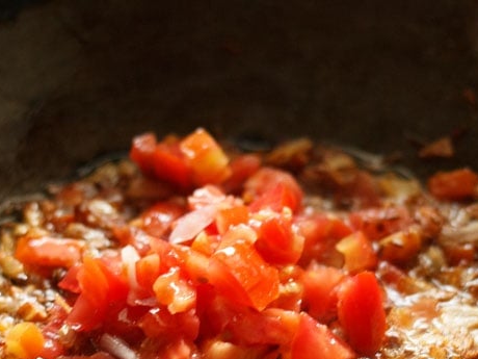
- the point at x=441, y=68 depth: 0.36 m
- true distance the food in pan at x=249, y=333 to the diced tomato piece at x=363, y=312: 0.03 m
- camera range to the food in pan: 0.30 m
- the diced tomato piece at x=363, y=312 observed depth: 0.31 m
- real distance the point at x=95, y=283 to the point at x=360, y=260: 0.07 m
